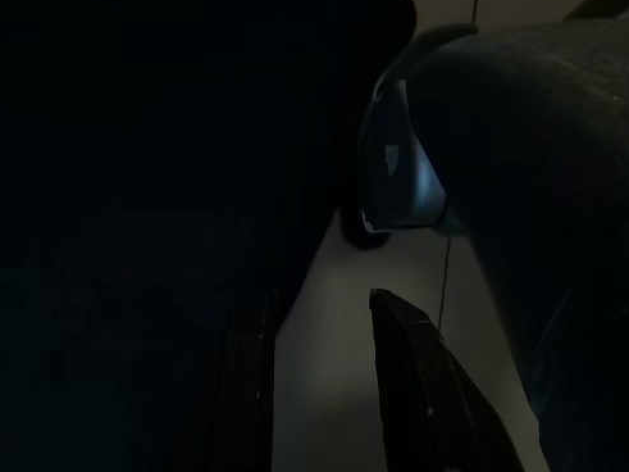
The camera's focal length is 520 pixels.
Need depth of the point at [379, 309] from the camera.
about 10.2 centimetres
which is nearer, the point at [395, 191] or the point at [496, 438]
the point at [496, 438]
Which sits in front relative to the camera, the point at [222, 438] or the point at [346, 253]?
the point at [222, 438]
